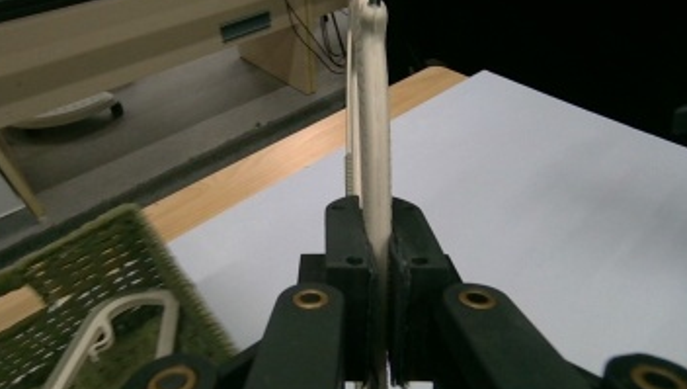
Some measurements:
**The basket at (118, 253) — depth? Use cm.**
33.9

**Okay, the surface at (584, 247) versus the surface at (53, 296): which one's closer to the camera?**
surface at (53, 296)

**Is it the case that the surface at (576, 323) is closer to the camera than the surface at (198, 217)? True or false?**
true

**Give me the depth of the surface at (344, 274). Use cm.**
7.9

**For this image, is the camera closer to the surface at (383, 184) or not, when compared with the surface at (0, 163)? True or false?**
true

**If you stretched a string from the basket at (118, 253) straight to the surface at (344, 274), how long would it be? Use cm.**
32.2

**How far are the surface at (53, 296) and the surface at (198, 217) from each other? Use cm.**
21.0

